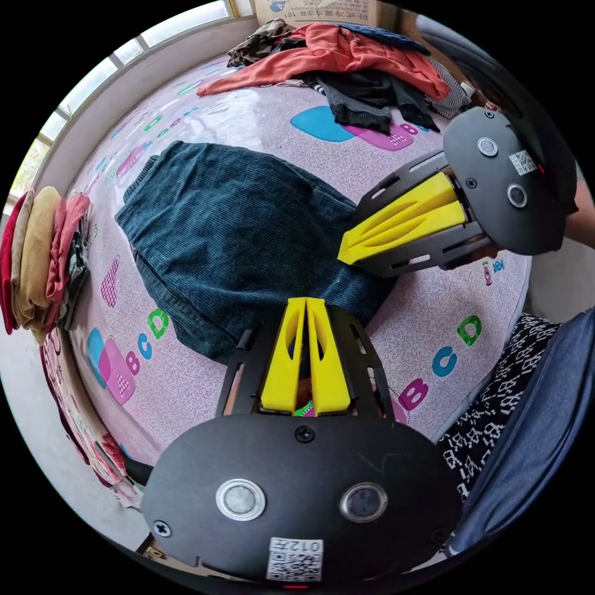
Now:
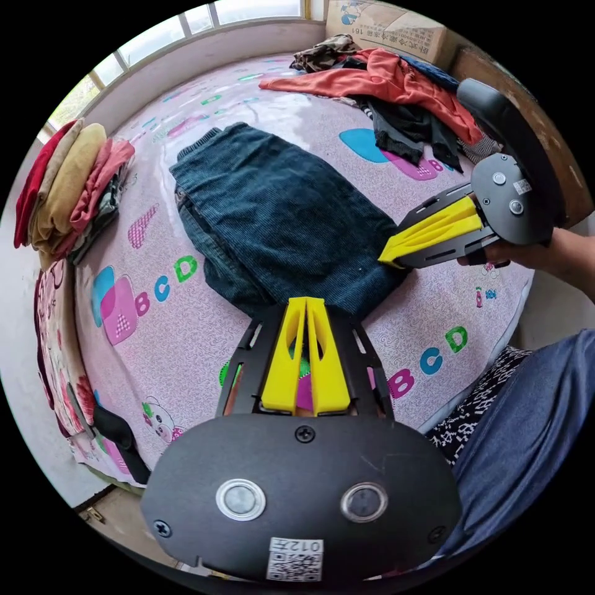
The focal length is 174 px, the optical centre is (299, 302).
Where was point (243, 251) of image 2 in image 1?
[200, 297]
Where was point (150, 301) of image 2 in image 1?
[139, 360]
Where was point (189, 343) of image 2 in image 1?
[185, 398]
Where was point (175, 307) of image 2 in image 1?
[161, 364]
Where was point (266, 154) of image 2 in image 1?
[204, 168]
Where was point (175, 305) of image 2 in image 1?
[161, 362]
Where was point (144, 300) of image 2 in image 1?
[133, 359]
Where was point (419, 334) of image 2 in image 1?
[427, 338]
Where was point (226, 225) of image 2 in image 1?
[176, 273]
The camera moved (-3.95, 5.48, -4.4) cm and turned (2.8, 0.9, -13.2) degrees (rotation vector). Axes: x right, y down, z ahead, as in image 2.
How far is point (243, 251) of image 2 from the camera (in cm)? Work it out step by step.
Same point in image 1: (200, 297)
Lens distortion: too large to triangulate
Estimated depth ≈ 24.0 cm
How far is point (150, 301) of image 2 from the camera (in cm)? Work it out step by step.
Same point in image 1: (139, 360)
Lens distortion: too large to triangulate
Estimated depth ≈ 29.3 cm
